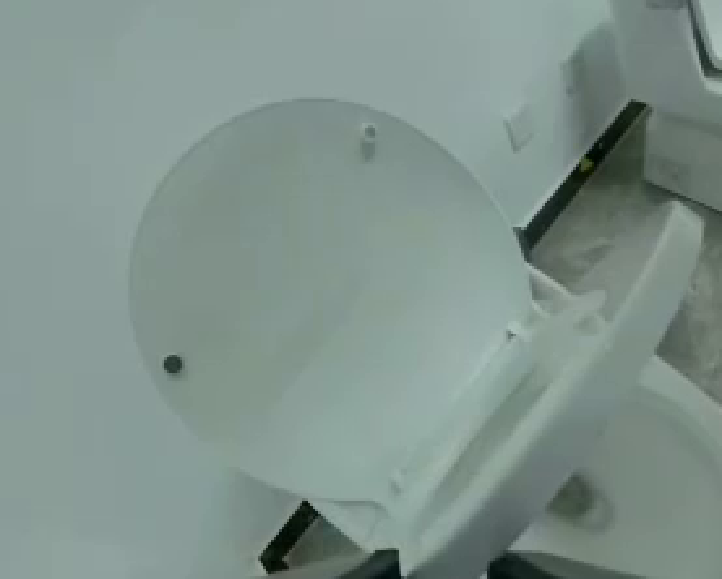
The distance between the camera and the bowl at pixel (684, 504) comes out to 34 centimetres.
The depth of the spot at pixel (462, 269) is 42 centimetres.
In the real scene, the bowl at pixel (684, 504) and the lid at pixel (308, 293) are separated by 51 centimetres, point to point.
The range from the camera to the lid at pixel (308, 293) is 36 centimetres.
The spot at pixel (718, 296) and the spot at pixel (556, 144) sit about 57 centimetres from each other.
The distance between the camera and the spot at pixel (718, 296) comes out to 70 centimetres.
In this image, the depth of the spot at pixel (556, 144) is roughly 96 centimetres.
